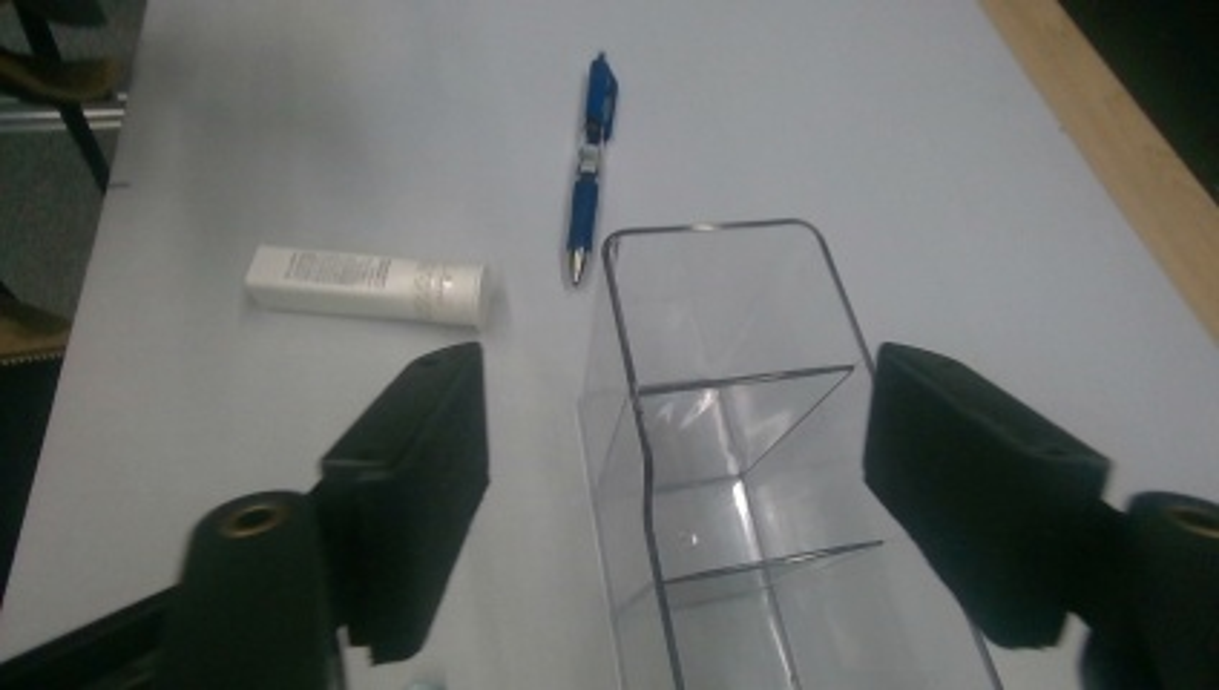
Where along the depth axis is the organizer, counting from the camera in mm?
Answer: 225 mm
the white tube, width
Measure in mm.
Answer: 22 mm
What's the end-to-end length of the white tube in mm?
Answer: 90 mm
Which one is closer to the lens, the white tube or the blue pen, in this image?
Answer: The white tube
